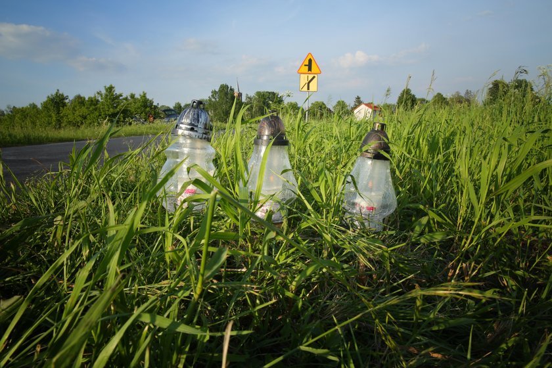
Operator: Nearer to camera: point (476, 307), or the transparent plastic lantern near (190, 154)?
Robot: I'd say point (476, 307).
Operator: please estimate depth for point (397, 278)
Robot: Looks like 60.5 centimetres.
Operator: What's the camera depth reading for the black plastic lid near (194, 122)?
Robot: About 78.9 centimetres.
